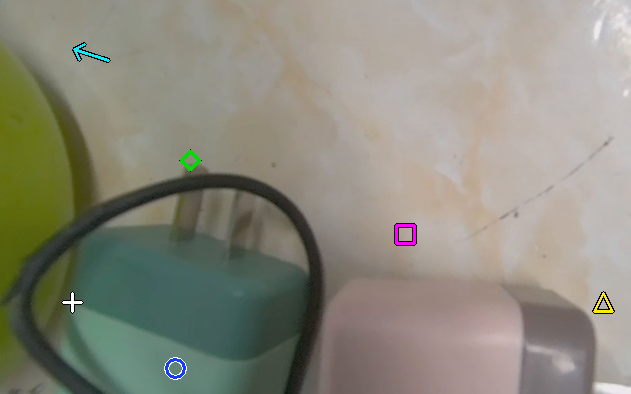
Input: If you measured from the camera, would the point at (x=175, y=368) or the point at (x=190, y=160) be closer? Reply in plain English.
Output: Going with the point at (x=175, y=368).
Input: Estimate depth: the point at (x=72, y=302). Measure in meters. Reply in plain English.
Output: Maybe 0.102 meters.
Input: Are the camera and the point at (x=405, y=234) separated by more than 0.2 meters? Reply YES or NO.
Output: NO
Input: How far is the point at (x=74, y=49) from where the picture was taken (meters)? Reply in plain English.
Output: I'd estimate 0.136 meters.
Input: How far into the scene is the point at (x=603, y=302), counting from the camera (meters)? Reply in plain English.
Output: Maybe 0.085 meters.
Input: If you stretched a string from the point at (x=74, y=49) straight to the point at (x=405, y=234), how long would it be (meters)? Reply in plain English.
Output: Around 0.097 meters, point to point.
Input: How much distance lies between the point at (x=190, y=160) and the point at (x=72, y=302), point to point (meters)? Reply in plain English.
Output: The distance is about 0.038 meters.
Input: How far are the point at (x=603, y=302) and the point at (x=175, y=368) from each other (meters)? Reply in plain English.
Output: ~0.085 meters
